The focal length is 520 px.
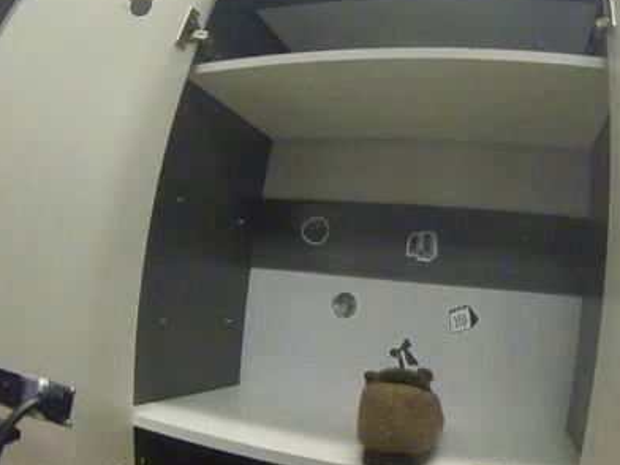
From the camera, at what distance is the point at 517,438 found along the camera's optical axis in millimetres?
530

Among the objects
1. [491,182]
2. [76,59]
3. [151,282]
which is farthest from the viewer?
[491,182]

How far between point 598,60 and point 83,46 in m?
0.50

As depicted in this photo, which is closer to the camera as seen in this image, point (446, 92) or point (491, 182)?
point (446, 92)

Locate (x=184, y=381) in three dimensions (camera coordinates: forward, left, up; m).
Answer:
(0.624, 0.171, -0.212)

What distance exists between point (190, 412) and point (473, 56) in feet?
1.77

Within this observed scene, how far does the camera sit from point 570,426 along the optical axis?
0.54 meters

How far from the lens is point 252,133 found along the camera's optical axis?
2.494 ft

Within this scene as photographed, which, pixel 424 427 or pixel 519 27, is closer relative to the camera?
pixel 424 427

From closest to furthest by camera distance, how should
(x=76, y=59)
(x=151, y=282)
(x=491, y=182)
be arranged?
(x=76, y=59)
(x=151, y=282)
(x=491, y=182)

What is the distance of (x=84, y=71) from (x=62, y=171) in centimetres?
10.7

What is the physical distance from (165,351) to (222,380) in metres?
0.16

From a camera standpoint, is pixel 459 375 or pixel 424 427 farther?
pixel 459 375

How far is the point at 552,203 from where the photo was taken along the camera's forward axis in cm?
65.3

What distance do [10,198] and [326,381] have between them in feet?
1.72

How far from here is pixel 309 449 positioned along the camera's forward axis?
45.0 centimetres

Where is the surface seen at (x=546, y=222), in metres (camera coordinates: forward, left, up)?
(0.651, -0.324, 0.023)

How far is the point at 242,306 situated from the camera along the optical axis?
0.78 meters

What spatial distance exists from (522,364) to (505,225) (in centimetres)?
22.3

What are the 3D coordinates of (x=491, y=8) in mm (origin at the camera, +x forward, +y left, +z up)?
(574, -212, 340)

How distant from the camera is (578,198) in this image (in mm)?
640

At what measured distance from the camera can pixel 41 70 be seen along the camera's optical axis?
380 mm

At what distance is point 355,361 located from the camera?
2.321 feet
